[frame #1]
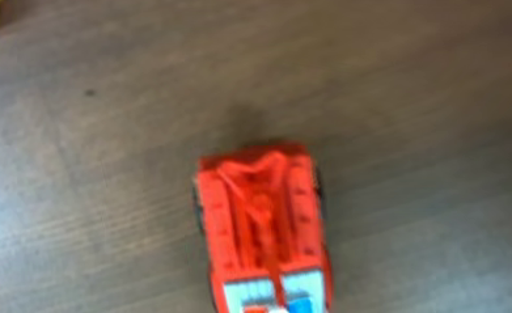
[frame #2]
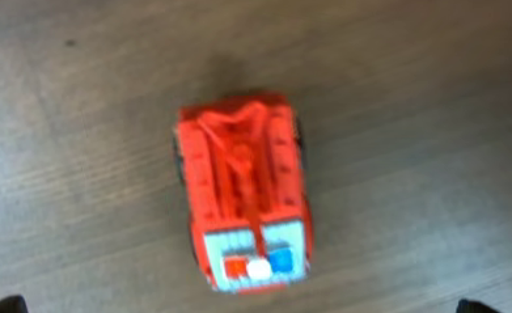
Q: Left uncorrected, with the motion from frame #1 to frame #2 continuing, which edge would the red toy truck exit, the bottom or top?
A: top
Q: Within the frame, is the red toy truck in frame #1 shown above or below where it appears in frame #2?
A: below
